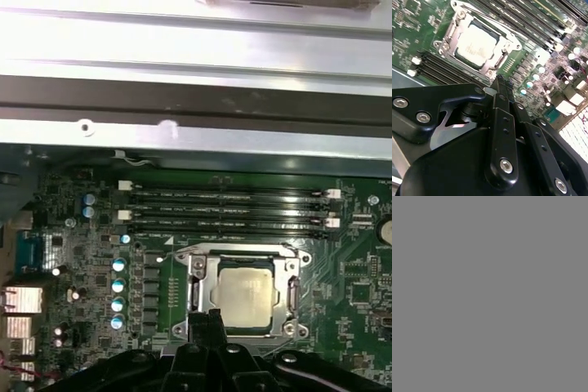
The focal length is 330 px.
farther item, the spot at 381,380 vs the spot at 165,102	The spot at 381,380
depth of the cpu cover at 201,277	236 mm
distance camera to the spot at 31,101	87 mm
the spot at 381,380–the cpu cover at 201,277 distance	163 mm
closest to lens, the spot at 331,204 or the spot at 369,58	The spot at 331,204
